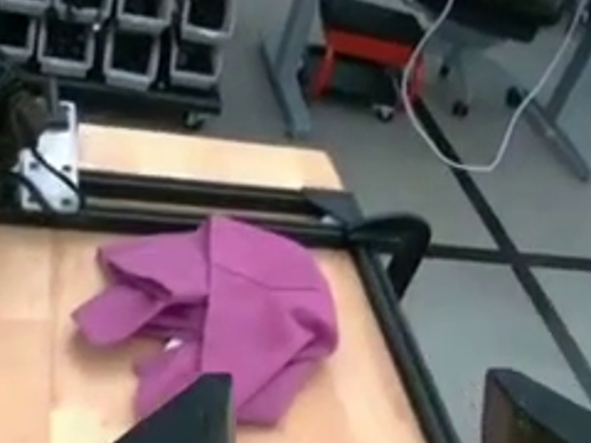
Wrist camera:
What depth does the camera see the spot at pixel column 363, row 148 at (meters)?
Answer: About 2.800 m
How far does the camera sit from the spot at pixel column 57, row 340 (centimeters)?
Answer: About 63.2 cm
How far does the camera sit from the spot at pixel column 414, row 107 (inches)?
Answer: About 125.8 in
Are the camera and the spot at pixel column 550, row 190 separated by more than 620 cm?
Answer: No
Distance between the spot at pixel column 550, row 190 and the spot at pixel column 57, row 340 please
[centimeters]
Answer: About 258.8 cm
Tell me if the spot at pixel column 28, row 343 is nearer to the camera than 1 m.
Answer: Yes
